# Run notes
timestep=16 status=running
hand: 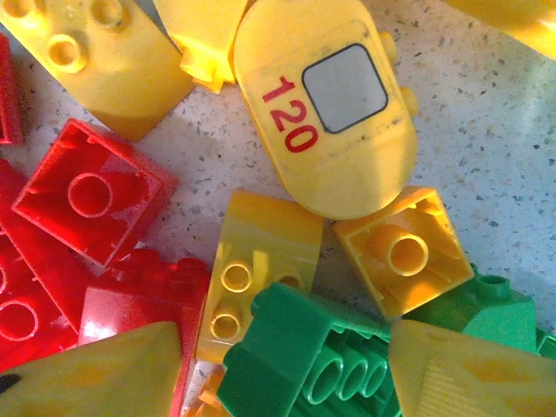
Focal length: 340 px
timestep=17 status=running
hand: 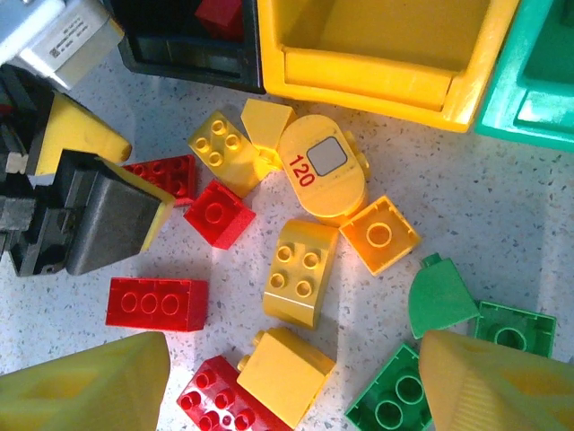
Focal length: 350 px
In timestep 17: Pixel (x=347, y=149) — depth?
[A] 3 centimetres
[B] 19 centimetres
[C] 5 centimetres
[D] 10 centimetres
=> [B]
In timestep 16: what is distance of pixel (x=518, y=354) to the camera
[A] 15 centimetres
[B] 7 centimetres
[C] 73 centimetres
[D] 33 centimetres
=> [B]
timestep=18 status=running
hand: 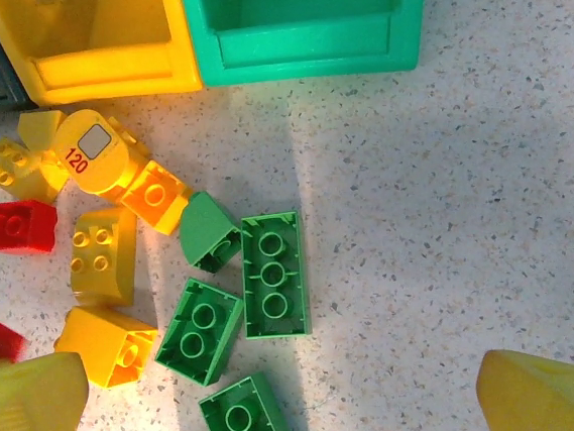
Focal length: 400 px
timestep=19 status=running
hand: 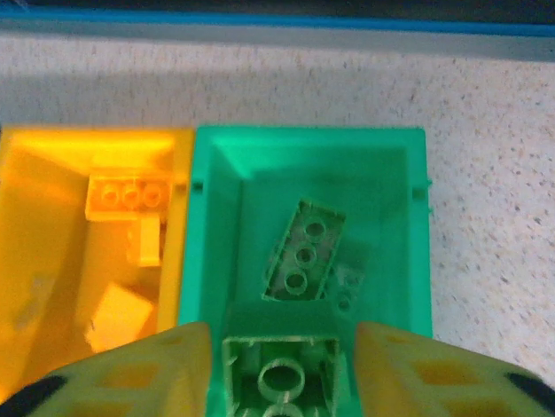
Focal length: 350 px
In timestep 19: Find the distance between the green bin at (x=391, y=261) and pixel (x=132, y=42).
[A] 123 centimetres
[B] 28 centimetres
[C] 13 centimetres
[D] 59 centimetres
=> [B]
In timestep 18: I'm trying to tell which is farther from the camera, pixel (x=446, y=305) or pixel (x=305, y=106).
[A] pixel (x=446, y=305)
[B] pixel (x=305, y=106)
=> [B]
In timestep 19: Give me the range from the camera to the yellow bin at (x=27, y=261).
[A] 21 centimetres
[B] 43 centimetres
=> [A]
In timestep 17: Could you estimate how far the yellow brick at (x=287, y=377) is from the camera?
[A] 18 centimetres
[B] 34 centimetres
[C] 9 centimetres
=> [A]
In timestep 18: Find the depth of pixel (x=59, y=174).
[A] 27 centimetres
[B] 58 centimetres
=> [A]
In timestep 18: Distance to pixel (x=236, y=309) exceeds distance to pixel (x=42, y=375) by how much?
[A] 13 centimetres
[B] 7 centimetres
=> [A]
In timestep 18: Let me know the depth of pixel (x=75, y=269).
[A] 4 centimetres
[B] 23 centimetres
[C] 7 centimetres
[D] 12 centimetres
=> [B]
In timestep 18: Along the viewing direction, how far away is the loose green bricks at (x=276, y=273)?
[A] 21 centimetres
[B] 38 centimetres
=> [A]
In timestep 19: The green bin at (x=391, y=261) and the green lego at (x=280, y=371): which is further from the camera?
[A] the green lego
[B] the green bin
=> [B]
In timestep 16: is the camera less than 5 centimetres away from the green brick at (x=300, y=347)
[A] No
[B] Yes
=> [A]
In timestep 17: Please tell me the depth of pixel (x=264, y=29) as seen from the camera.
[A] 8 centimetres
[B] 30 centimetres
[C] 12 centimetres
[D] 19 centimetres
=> [D]
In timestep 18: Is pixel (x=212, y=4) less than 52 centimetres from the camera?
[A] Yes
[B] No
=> [A]
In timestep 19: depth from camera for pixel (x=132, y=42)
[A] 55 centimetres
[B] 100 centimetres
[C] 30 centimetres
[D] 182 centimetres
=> [C]
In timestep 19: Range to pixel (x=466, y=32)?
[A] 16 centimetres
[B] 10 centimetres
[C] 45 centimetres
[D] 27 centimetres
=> [D]
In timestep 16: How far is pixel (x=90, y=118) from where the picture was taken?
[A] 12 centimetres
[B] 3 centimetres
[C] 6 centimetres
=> [A]
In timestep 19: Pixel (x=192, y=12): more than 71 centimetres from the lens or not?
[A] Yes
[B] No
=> [B]
